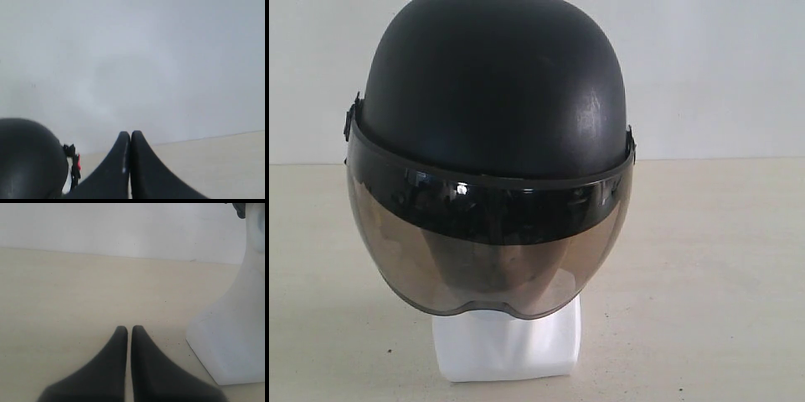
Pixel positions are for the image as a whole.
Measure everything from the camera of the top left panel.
How far must the end effector move forward until its tips are level with the strap buckle at x=74, y=164?
A) 0.090 metres B) 0.220 metres C) 0.141 metres D) 0.058 metres
B) 0.220 metres
Which way, up or down in the wrist camera picture, should the jaws move so they point straight at the strap buckle at x=74, y=164?
A) down B) up
A) down
Tell me whether the strap buckle at x=74, y=164 is left or right of the end effector.
A) left B) right
A) left
